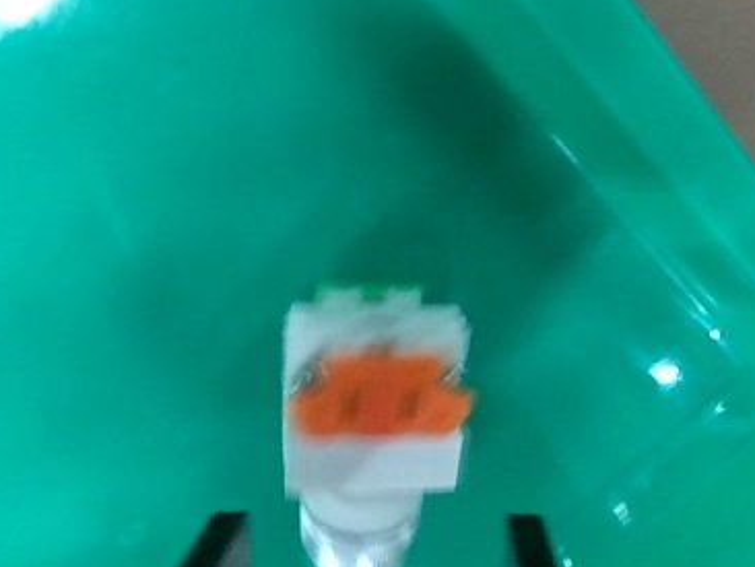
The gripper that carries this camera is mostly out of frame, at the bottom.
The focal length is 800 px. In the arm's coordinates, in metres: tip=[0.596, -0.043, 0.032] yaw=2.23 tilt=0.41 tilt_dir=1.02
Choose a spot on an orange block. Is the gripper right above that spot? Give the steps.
Orange block: at (376, 421)
Spot straight below the gripper: (371, 516)
Offset right in the picture ≈ 0.002 m
Offset up in the picture ≈ 0.027 m
Picture right, in the arm's axes = (cos(yaw), sin(yaw)) = (cos(2.23), sin(2.23)) = (-0.612, 0.790)
Picture up, in the arm's axes = (-sin(yaw), cos(yaw)) = (-0.790, -0.612)
Move = offset right × picture right + offset up × picture up = 0.002 × (-0.612, 0.790) + 0.027 × (-0.790, -0.612) = (-0.023, -0.015) m
New position = tip + move = (0.596, -0.043) + (-0.023, -0.015) = (0.573, -0.058) m
Length of the move = √((-0.023)² + (-0.015)²) = 0.027 m
Lined up (within 0.02 m)? 0.027 ≥ 0.02, so no
